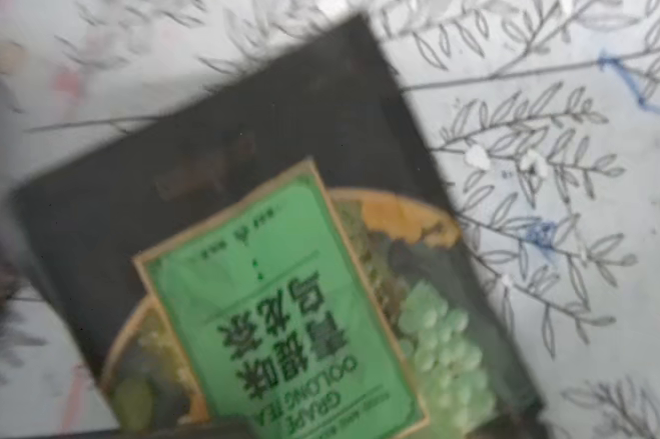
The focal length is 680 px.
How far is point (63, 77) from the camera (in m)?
0.159
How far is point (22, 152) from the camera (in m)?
0.160
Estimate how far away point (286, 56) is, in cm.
13.8
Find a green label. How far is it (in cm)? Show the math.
Location: (260, 290)
Edge pixels: (198, 382), (371, 296)
Span in pixels = √((371 − 198)² + (382 − 296)²) = 193 px
Real span ≈ 3.5 cm
Depth = focal length × real span ÷ span in pixels = 680 × 3.5 ÷ 193 = 12.3 cm
